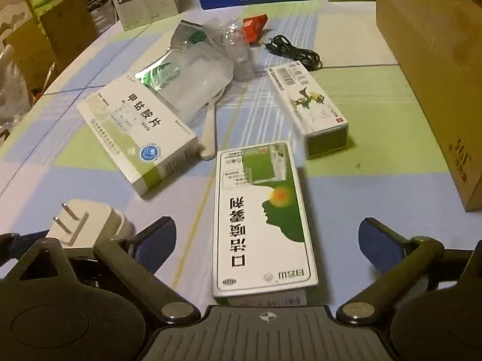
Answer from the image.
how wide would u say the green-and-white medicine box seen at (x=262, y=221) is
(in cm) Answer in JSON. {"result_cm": 5.6}
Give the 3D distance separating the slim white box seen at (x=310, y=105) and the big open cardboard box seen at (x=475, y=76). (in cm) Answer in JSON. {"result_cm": 14.2}
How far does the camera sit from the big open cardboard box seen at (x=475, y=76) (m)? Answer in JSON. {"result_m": 0.157}
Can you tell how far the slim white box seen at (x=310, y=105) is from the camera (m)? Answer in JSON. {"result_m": 0.265}
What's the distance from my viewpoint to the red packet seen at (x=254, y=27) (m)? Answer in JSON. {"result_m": 0.429}
